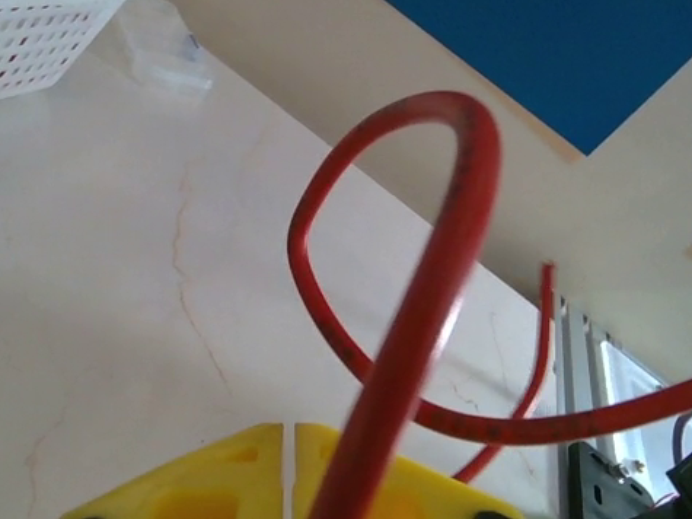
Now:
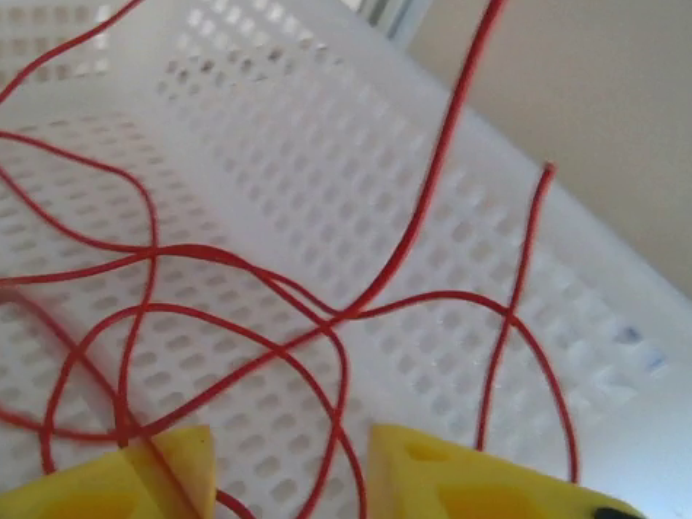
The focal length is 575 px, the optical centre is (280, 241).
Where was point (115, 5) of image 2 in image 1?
out of view
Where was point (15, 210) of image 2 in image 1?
out of view
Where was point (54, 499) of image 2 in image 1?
on the gripper
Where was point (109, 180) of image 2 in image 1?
out of view
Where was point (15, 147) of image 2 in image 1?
out of view
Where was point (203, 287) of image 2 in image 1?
out of view
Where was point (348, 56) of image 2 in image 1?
out of view
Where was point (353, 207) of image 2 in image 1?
out of view
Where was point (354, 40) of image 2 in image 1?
out of view
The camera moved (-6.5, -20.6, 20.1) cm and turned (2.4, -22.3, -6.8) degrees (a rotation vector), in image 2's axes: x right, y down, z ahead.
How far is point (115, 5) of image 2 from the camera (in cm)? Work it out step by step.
Same point in image 1: out of view, so can't triangulate
Depth by eye ~ 28.6 cm
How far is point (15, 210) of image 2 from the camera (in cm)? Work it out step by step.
Same point in image 1: out of view, so can't triangulate
Depth by eye ~ 23.5 cm
